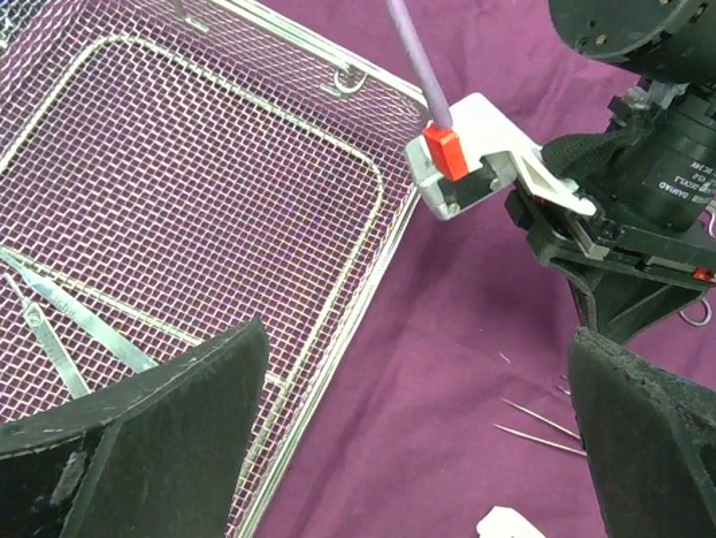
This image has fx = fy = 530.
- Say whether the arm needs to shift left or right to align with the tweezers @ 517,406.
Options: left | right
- right
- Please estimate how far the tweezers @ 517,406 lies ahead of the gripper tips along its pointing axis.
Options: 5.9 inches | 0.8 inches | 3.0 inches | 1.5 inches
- 3.0 inches
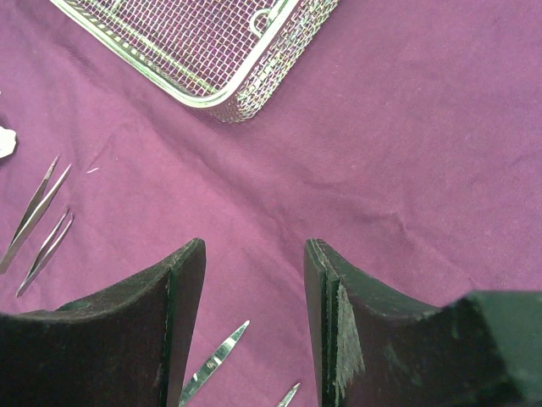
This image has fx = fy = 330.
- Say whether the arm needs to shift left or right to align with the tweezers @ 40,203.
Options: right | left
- left
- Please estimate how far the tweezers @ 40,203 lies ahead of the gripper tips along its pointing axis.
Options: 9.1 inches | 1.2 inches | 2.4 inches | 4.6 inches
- 4.6 inches
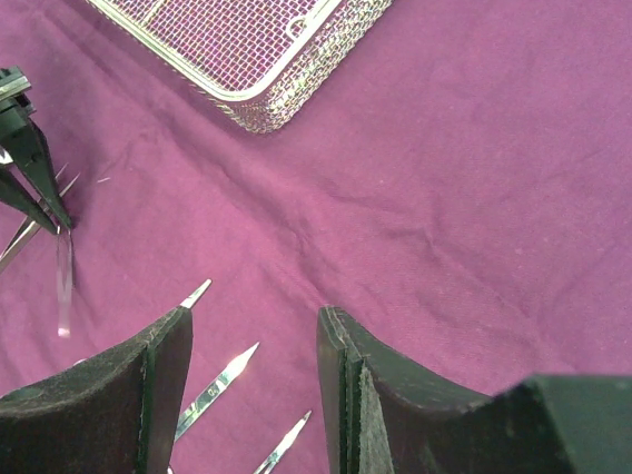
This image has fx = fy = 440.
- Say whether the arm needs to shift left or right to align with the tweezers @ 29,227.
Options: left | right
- left
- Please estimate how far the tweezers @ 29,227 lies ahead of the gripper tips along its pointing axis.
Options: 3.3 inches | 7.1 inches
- 7.1 inches
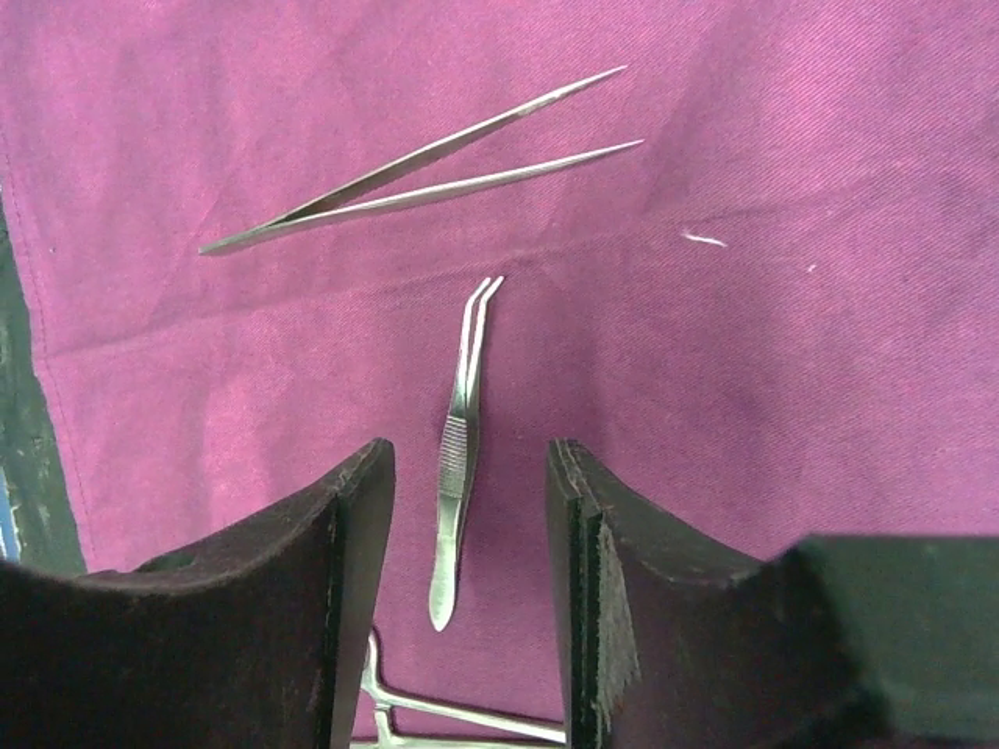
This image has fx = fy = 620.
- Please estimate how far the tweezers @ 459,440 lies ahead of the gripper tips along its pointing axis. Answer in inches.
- 0.4 inches
